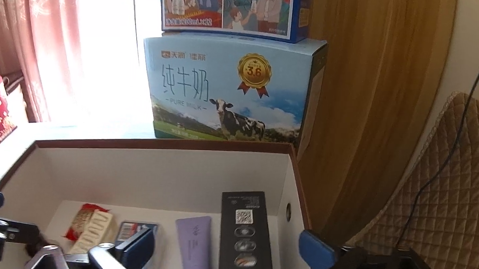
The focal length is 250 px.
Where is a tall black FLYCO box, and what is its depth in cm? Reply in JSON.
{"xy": [245, 268], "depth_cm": 19.1}
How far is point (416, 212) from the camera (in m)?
0.460
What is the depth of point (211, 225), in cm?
32.1
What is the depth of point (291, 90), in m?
0.293
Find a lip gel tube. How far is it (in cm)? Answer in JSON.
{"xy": [193, 231], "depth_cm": 29.8}
